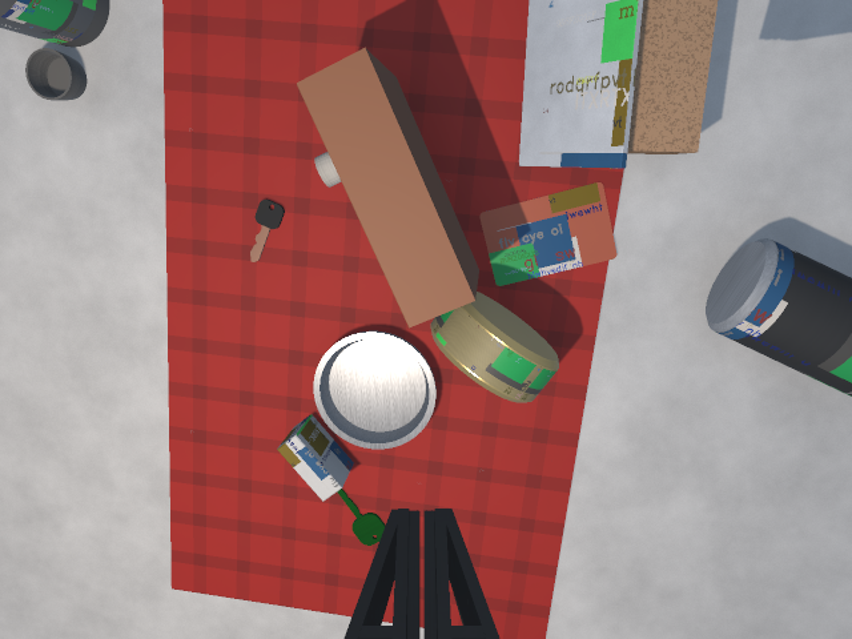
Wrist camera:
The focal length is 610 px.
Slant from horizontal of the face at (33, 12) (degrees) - 90°
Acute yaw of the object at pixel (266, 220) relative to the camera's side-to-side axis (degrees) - 66°
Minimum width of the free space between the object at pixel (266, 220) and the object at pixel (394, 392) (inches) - 3 in
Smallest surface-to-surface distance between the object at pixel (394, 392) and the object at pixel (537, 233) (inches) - 3 in
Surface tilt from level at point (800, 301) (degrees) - 12°
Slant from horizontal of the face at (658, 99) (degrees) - 0°
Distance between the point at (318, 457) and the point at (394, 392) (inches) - 3 in
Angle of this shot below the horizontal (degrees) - 75°
